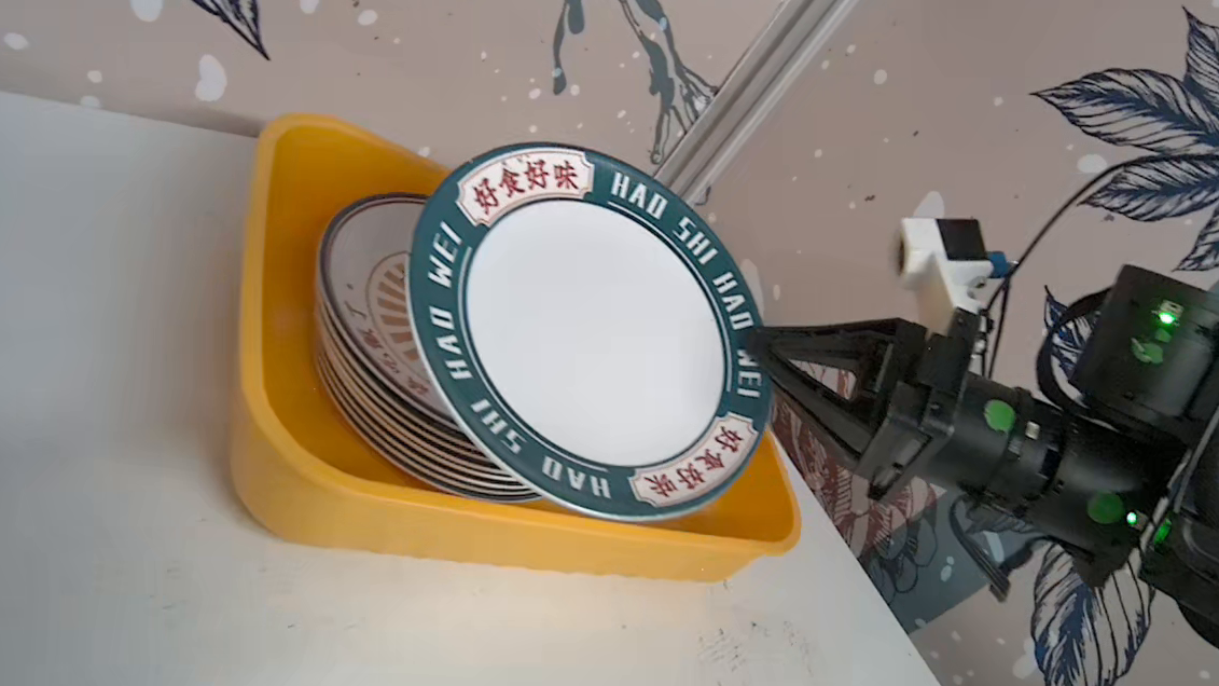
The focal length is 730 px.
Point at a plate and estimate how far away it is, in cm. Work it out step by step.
Location: (581, 303)
Edges: (424, 208), (751, 453)
Apparent span = sqrt((751 - 424)^2 + (453 - 208)^2) = 409 px
Physical span: about 17.7 cm
Depth = focal length * physical span / apparent span = 730 * 17.7 / 409 = 31.6 cm
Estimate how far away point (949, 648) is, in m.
0.708
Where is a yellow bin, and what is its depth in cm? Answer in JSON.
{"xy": [316, 483], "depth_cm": 28.7}
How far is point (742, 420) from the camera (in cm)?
36.1
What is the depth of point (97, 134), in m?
0.400
